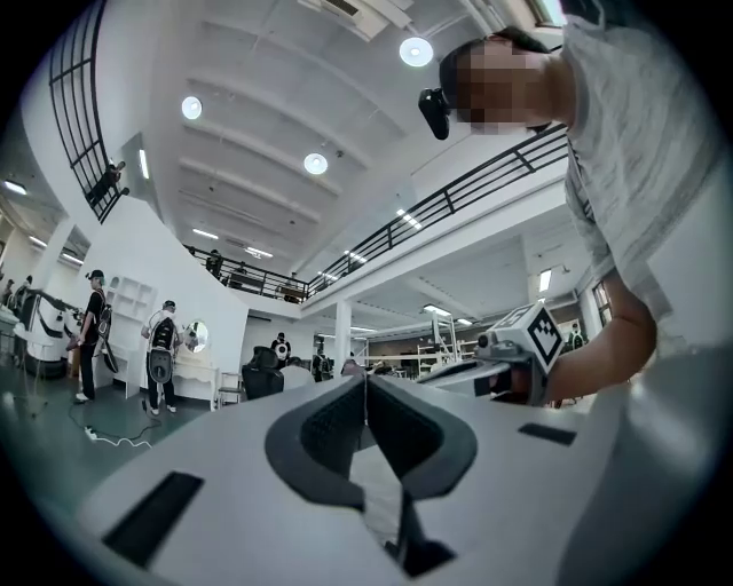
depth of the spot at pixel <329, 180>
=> around 4.71 m
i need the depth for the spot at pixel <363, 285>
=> around 3.43 m
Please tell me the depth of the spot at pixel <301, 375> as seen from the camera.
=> around 1.80 m
